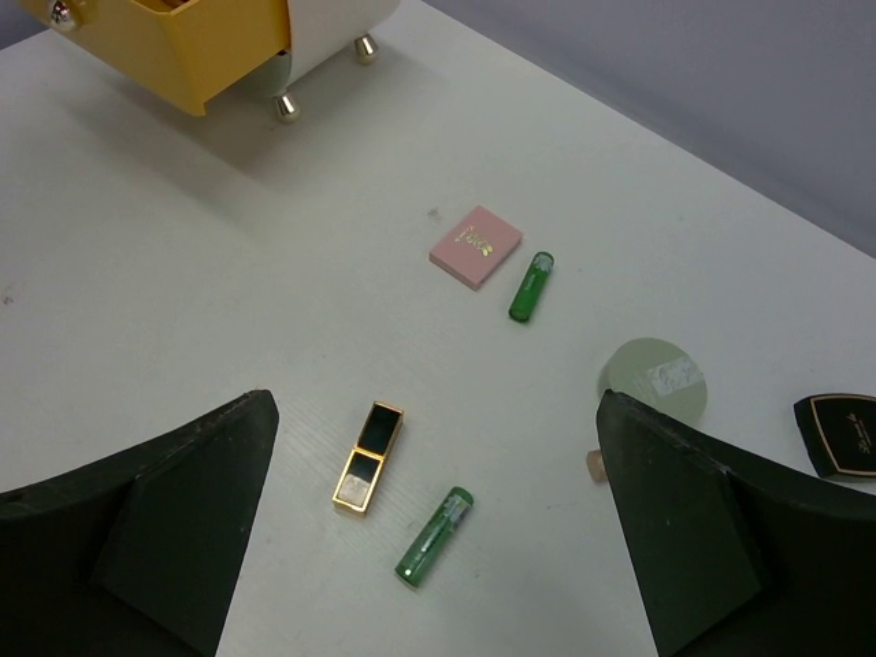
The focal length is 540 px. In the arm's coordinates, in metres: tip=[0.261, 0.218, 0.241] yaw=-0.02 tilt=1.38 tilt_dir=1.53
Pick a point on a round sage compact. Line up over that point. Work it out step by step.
Round sage compact: at (657, 379)
Where the gripper would land: (406, 540)
Gap right in the image ≈ 0.184 m
Gap up in the image ≈ 0.112 m
Image right, in the arm's axes = (cos(yaw), sin(yaw)) = (cos(-0.02), sin(-0.02)) = (1.000, -0.020)
Image up, in the arm's axes = (-sin(yaw), cos(yaw)) = (0.020, 1.000)
Move = gap right * image right + gap up * image up = 0.184 * (1.000, -0.020) + 0.112 * (0.020, 1.000) = (0.186, 0.108) m
Target = tip + move = (0.261, 0.218) + (0.186, 0.108) = (0.447, 0.326) m
Length of the move = sqrt(0.186^2 + 0.108^2) = 0.215 m
Lined up before the move (within 0.02 m)? 0.215 >= 0.02, so no
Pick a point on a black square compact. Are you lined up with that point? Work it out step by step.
Black square compact: at (838, 433)
Where the gripper would land: (406, 540)
Gap right in the image ≈ 0.325 m
Gap up in the image ≈ 0.077 m
Image right, in the arm's axes = (cos(yaw), sin(yaw)) = (cos(-0.02), sin(-0.02)) = (1.000, -0.020)
Image up, in the arm's axes = (-sin(yaw), cos(yaw)) = (0.020, 1.000)
Move = gap right * image right + gap up * image up = 0.325 * (1.000, -0.020) + 0.077 * (0.020, 1.000) = (0.327, 0.070) m
Target = tip + move = (0.261, 0.218) + (0.327, 0.070) = (0.588, 0.288) m
Length of the move = sqrt(0.327^2 + 0.070^2) = 0.334 m
Lined up (within 0.02 m)? 0.334 >= 0.02, so no
